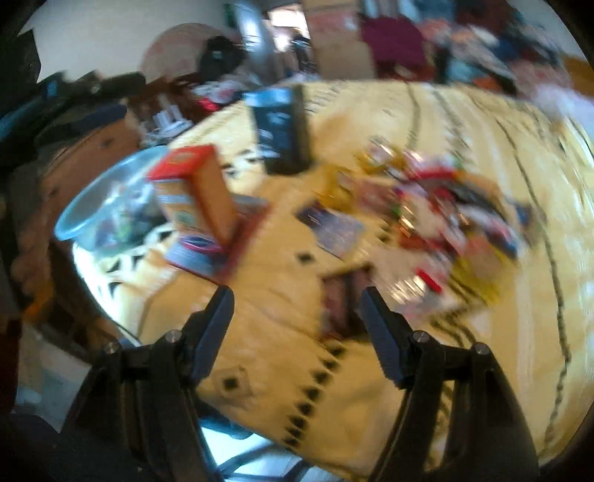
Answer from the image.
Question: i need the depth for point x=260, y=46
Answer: 1869 mm

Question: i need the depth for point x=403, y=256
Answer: 264 mm

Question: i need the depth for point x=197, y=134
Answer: 803 mm

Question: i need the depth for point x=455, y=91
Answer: 733 mm

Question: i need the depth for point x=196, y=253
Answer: 325 mm

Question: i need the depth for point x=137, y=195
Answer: 368 mm

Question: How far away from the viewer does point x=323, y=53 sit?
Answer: 1279 mm

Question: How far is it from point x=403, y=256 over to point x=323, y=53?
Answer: 1706 mm

